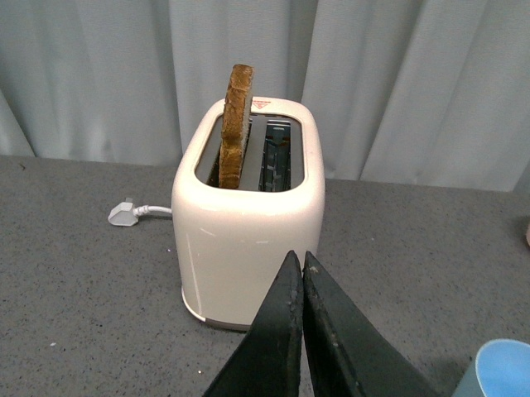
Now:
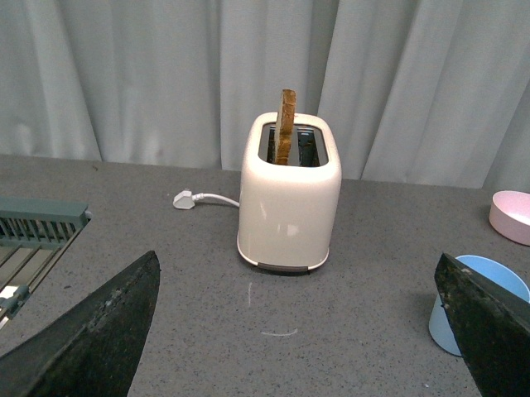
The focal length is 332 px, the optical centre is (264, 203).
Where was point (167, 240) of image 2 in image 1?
[92, 274]
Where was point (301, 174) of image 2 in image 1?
[259, 202]
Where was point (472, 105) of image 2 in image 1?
[511, 86]
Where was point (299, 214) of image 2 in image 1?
[258, 261]
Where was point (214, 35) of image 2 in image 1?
out of view
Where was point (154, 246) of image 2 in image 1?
[72, 284]
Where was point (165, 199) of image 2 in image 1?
[102, 211]
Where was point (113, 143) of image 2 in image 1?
[46, 134]
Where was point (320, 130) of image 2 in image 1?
[300, 123]
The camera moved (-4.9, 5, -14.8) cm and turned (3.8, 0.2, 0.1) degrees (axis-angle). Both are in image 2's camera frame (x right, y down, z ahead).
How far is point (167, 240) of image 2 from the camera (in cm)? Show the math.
In image 1: (92, 274)
Lens distortion: small
Corrected for the turn = (92, 274) rotated by (-3.8, -0.2, -0.1) degrees = (88, 298)
Shift in x = 88 - 167 = -79 px
Pixels from centre = 88 - 264 = -176 px
Depth = (focal length * move right - pixels from centre * move ahead) / shift = (332 * (-4.9) - (-176) * (-14.8)) / (-79) = (-1626.8 - 2604.8) / (-79) = -4231.6 / (-79) = 53.6 cm
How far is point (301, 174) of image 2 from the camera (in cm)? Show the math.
In image 1: (259, 202)
Lens distortion: small
Corrected for the turn = (259, 202) rotated by (-3.8, -0.2, -0.1) degrees = (258, 224)
Shift in y = 224 - 174 = 50 px
Pixels from centre = 224 - 203 = 21 px
Depth = (focal length * move down - pixels from centre * move ahead) / shift = (332 * 5 - 21 * (-14.8)) / 50 = (1660 - (-310.8)) / 50 = 1970.8 / 50 = 39.4 cm
